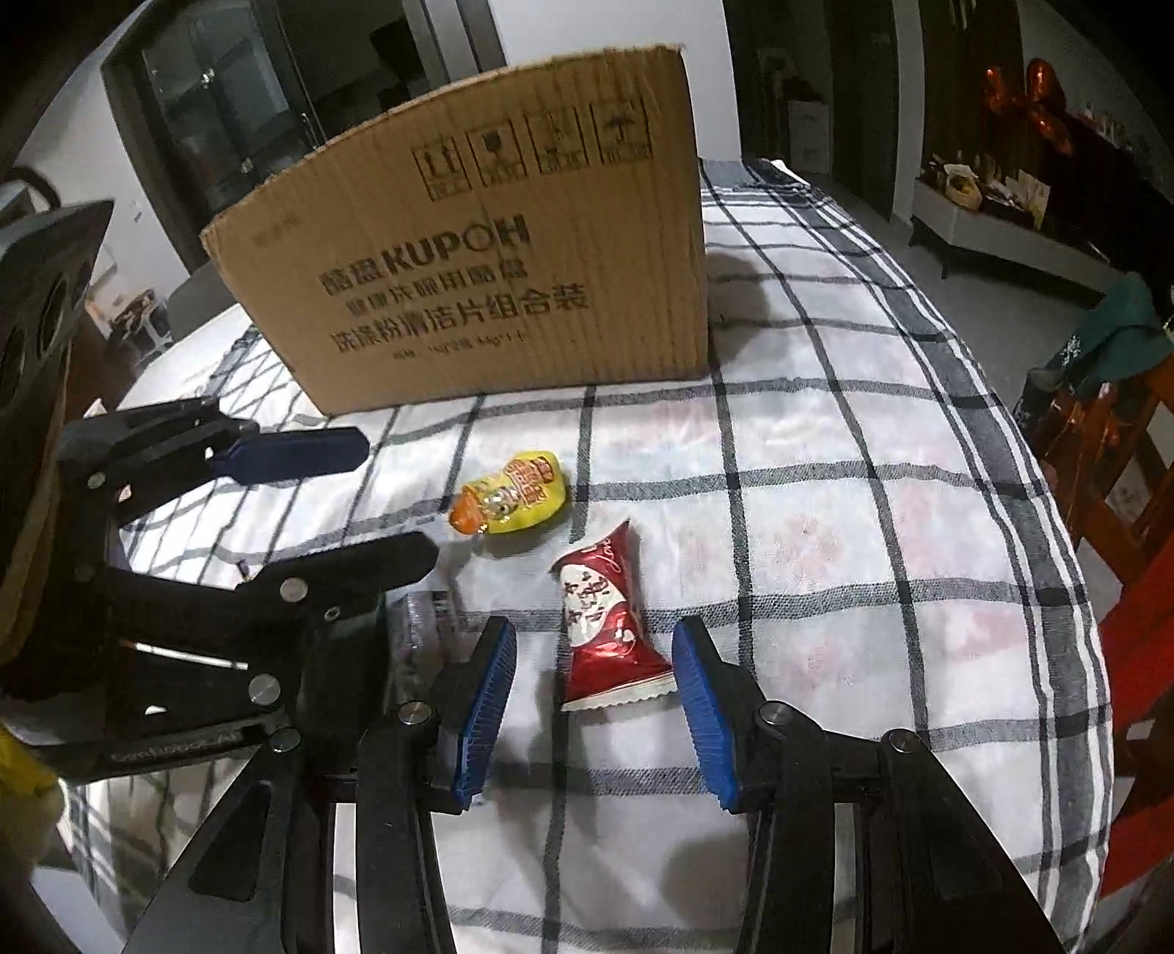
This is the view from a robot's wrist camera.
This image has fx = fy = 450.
the yellow pouch at column 514, row 500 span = 4.7 cm
d(the red packet at column 606, row 624, the box at column 500, row 257) = 14.0 cm
camera-nearest of the yellow pouch at column 514, row 500 and the red packet at column 606, row 624 = the red packet
the box at column 500, row 257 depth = 15.5 cm
